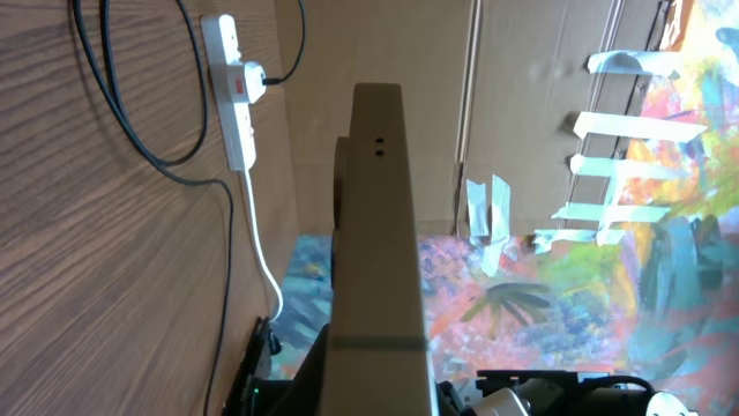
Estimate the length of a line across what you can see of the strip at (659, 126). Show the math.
Physical span ≈ 34.7 cm
Edge pixels: (575, 125), (706, 128)
Span in pixels = √((706 − 575)² + (128 − 125)²) = 131 px
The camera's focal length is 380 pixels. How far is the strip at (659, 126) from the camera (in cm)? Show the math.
Depth = focal length × physical span / span in pixels = 380 × 34.7 / 131 = 100.7 cm
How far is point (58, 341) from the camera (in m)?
0.249
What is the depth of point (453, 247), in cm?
113.1
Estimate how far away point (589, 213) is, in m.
1.083
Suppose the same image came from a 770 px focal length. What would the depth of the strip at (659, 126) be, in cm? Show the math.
Depth = focal length × physical span / span in pixels = 770 × 34.7 / 131 = 204.0 cm
